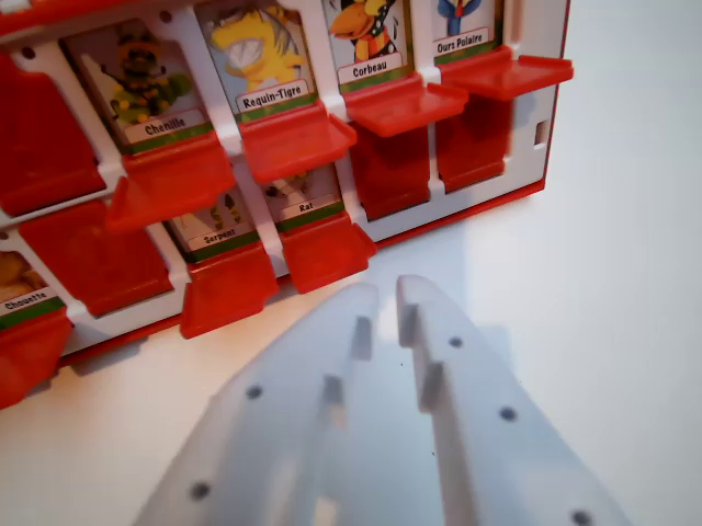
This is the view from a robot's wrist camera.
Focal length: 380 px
Next: the surface at (380, 58) or the white game board at (524, 186), which is closer to the camera?
=> surface at (380, 58)
dist the white game board at (524, 186) to the surface at (307, 157)? Measure in cm. Just the number.
=> 10.8
For this photo, is the surface at (449, 55) or the surface at (307, 157) closer to the camera?
=> surface at (307, 157)
In the actual world, the surface at (380, 58) is how far from the surface at (87, 472)? Measure in cm. Just the number.
=> 16.8
I'd like the distance from the camera to the surface at (87, 472). Measure in cm. Just the number.
=> 12.9
what depth is the surface at (256, 259) at
Measure in cm. Just the number.
=> 12.6
Is the surface at (166, 326) at less than 7 cm from the camera? Reply YES or NO.
=> NO
Please tell me the depth of the surface at (127, 221) as seen from the camera. Measure in cm. Just the number.
=> 7.8
